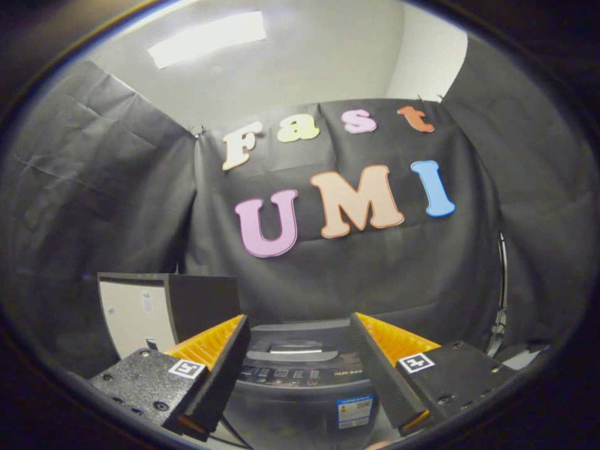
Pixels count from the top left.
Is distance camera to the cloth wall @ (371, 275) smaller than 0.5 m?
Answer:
No.
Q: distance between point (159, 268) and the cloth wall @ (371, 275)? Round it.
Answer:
108 cm.
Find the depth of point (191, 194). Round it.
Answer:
117 cm.
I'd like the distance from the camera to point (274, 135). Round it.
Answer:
119 cm.
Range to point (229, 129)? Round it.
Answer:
131 cm.
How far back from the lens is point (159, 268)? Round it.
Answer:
89 cm.
